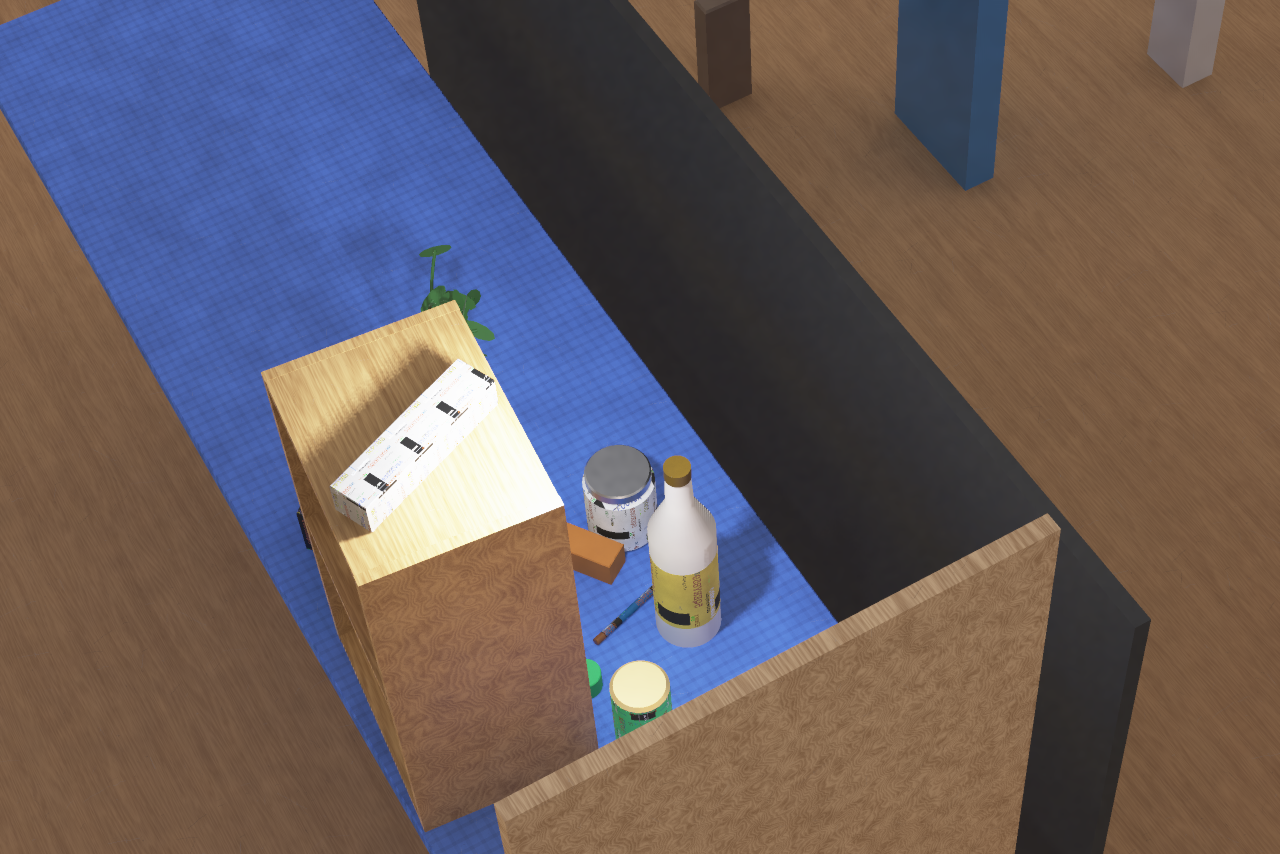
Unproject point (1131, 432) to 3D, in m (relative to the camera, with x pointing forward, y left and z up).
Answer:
(4.080, -0.826, -0.009)

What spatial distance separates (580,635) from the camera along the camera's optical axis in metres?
2.505

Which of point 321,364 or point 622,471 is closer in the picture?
point 321,364

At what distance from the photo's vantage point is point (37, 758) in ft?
12.530

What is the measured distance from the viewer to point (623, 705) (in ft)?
8.570

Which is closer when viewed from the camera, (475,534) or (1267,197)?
(475,534)

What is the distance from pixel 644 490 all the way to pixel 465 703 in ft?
1.343

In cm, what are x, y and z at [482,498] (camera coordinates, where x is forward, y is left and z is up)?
(233.2, 15.1, -6.9)

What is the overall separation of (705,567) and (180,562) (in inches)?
62.66

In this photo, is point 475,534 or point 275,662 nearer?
point 475,534

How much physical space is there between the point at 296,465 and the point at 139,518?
63.60 inches

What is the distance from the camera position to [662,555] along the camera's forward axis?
2.655m

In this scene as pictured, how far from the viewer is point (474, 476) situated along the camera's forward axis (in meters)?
2.348

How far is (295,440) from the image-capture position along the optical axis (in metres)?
2.387

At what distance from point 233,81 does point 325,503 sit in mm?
1225

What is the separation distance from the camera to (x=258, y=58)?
11.228 feet

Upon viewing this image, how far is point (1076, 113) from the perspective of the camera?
453.2 cm
